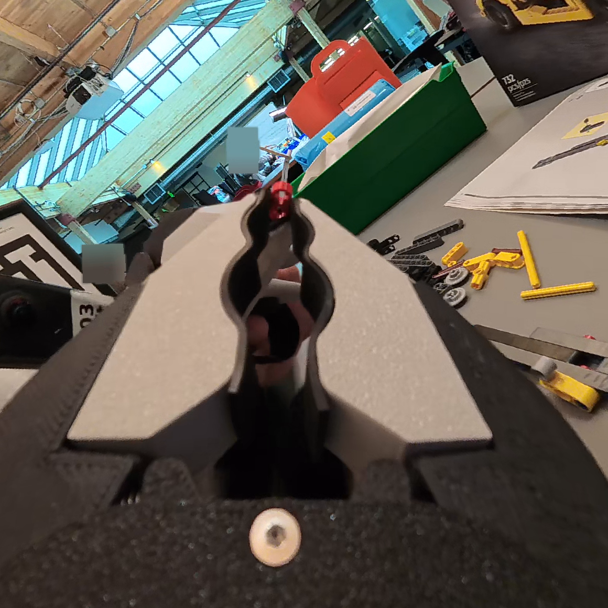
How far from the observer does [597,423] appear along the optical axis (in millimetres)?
184

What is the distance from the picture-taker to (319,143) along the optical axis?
124.7 cm

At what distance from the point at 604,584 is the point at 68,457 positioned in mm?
70

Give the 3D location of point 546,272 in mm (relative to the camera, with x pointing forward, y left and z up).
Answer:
(269, -149, 23)

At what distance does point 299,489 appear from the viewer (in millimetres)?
262

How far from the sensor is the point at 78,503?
0.059 meters

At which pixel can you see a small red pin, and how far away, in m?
(280, 199), 0.137 m

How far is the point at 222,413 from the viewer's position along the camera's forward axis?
2.86 inches

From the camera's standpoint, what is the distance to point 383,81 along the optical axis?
1.245 metres

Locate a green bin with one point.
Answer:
[395, 146]

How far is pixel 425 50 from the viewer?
4.977 ft

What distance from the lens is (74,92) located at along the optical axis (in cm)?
417.5

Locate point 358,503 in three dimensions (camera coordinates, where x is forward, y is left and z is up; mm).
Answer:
(57, -6, -24)
